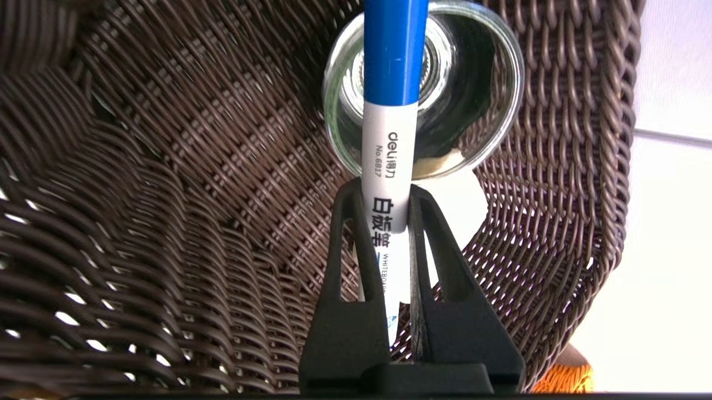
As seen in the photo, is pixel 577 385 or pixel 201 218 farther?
pixel 577 385

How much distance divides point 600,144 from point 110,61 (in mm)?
205

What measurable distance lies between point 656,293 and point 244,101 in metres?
0.306

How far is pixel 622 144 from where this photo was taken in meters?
0.165

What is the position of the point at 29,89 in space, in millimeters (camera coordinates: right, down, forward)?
(-89, -31, 97)

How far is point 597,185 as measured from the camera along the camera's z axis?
0.607 ft

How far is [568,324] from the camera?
8.81 inches

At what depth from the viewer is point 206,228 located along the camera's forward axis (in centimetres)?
14.8

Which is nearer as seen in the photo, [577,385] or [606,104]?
[606,104]

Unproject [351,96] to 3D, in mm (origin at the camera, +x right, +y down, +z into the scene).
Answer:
(-2, -45, 152)

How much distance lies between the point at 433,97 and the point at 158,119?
0.120m

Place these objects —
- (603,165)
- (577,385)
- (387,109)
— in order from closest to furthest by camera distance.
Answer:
(387,109)
(603,165)
(577,385)

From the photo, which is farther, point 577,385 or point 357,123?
point 577,385

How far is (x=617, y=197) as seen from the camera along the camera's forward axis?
0.190m

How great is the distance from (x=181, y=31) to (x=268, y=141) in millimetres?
55

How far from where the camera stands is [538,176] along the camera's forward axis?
0.207 meters

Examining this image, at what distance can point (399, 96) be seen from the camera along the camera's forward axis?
100mm

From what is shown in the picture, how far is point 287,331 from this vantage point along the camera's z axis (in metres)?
0.153

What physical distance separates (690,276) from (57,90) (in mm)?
336

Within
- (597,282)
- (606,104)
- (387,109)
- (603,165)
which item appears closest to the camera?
(387,109)

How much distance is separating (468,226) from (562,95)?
5.11 inches

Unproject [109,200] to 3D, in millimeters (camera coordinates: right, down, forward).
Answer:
(-75, 0, 108)

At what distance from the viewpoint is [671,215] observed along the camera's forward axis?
0.202 metres
